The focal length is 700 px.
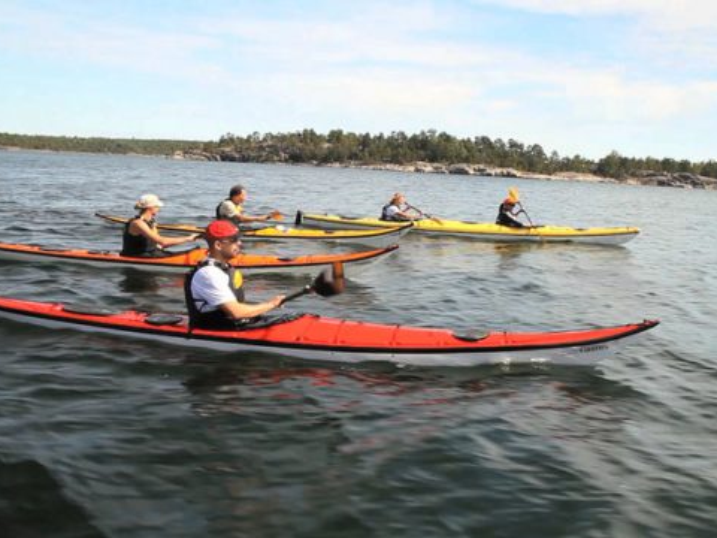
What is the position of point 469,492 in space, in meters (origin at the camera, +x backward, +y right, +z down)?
(-5.38, 0.87, 1.74)

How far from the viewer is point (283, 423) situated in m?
6.48

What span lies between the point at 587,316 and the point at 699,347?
2157 millimetres

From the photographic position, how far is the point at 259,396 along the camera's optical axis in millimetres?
7086

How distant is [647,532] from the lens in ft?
16.0

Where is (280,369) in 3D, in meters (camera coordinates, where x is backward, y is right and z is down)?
(-7.79, -0.87, 1.12)

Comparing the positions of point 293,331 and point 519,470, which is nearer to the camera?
point 519,470

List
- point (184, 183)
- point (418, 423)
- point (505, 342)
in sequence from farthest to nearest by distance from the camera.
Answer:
1. point (184, 183)
2. point (505, 342)
3. point (418, 423)

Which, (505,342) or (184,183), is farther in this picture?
(184,183)

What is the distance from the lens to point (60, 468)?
5.43 meters

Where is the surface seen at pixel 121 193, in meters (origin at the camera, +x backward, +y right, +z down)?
(-39.30, -13.06, -4.17)

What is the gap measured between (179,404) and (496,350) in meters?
3.43

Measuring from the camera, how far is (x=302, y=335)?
797 centimetres

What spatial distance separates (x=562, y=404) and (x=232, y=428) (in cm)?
343

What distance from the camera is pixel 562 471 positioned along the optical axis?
5800mm

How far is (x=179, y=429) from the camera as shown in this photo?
20.6ft

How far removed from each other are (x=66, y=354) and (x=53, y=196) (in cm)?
2771

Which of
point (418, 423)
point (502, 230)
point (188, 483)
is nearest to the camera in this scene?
point (188, 483)

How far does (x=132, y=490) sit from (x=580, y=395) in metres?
4.75

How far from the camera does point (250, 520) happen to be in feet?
15.9

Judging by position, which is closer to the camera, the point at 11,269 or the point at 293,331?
the point at 293,331

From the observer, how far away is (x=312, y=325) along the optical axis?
27.0 ft

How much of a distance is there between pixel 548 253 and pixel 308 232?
22.5ft
